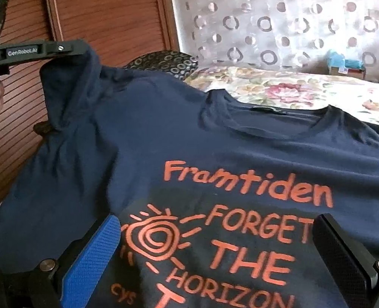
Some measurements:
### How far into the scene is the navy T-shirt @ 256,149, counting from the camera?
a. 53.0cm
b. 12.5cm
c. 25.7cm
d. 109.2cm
c.

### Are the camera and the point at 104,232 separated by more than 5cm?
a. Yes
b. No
a.

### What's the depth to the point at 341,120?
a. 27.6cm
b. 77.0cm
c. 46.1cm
a.

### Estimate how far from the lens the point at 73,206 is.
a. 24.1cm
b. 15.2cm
a.

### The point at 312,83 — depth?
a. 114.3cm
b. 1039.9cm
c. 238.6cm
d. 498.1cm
a.

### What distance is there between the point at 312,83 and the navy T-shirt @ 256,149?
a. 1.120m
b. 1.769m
a.

